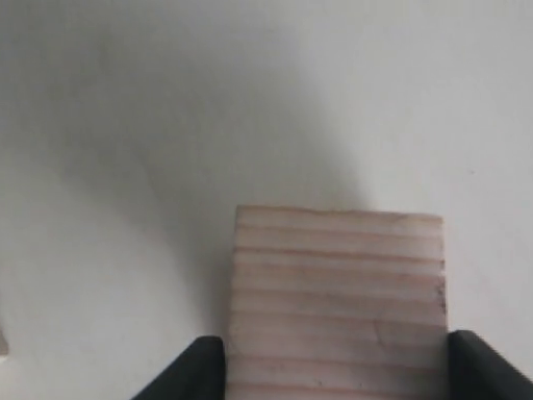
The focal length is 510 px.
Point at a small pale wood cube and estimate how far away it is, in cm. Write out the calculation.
Location: (335, 341)
Edge pixels: (230, 316), (446, 318)
Span in pixels = sqrt((446 - 230)^2 + (318 - 316)^2) = 216 px
Real span: about 4.8 cm
Depth = focal length * real span / span in pixels = 510 * 4.8 / 216 = 11.3 cm
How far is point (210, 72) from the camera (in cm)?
17.7
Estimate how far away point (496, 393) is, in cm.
8.7
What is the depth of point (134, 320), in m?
0.15
